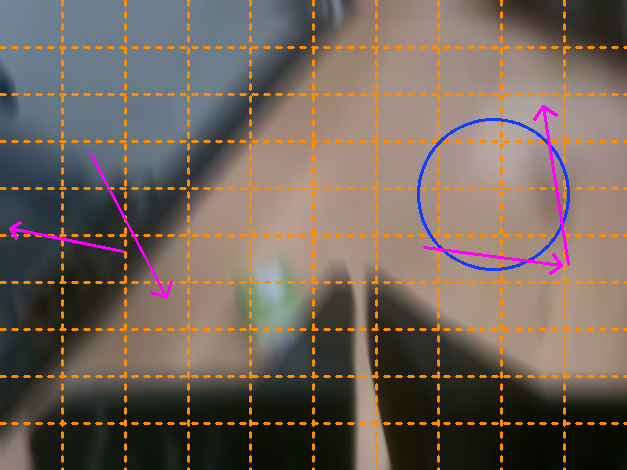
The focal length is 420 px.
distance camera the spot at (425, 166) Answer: 307 millimeters
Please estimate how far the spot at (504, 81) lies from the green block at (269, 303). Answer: 285 millimeters
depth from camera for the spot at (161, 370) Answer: 225 millimeters
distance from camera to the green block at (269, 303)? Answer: 214 millimeters
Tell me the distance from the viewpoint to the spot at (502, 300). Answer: 267 millimeters
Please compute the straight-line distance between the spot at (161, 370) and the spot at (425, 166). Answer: 218 millimeters
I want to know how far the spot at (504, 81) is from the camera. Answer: 357 millimeters
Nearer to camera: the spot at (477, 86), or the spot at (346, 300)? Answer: The spot at (346, 300)
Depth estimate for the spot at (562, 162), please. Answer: 325 millimeters
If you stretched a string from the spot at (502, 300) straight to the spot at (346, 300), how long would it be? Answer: 213 millimeters
